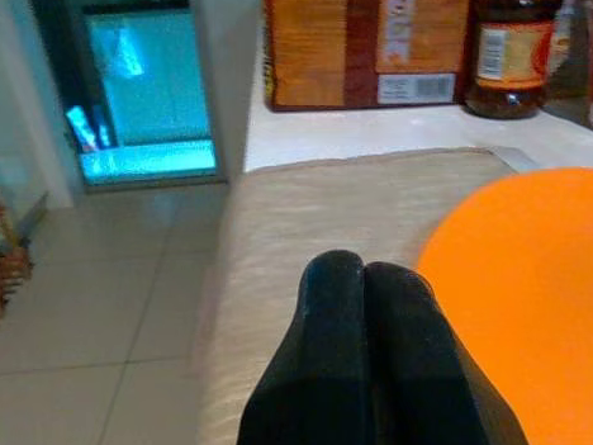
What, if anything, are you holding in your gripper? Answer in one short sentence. Nothing can be seen held in my gripper, whose black fingers look closed together.
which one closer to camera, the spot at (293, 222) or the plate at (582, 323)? The plate at (582, 323)
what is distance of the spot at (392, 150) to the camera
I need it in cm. 36.0 cm
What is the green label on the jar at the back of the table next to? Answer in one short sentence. The jar's label is not green but mostly red and yellow, and the jar stands next to a brown box.
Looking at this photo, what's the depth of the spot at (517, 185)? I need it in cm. 24.2 cm
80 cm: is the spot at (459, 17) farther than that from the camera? No
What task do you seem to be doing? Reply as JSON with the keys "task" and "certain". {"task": "unclear, perhaps handling the round orange object on the table", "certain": false}
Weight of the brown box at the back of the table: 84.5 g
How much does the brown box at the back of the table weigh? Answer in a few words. 84.5 g
